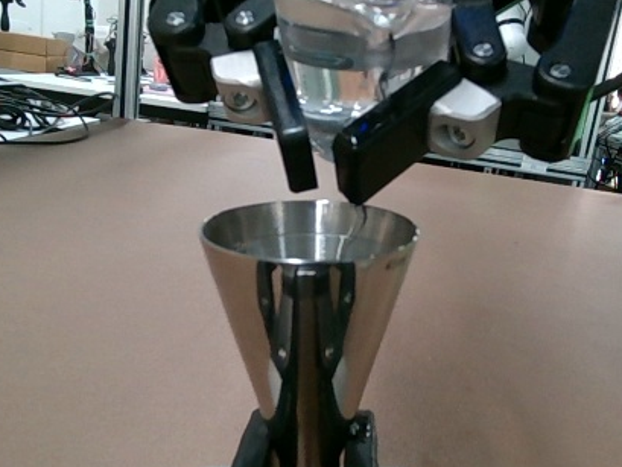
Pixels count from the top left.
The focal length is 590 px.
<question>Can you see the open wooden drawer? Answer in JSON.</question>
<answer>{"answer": false}</answer>
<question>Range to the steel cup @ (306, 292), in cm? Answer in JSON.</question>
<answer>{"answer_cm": 11.0}</answer>
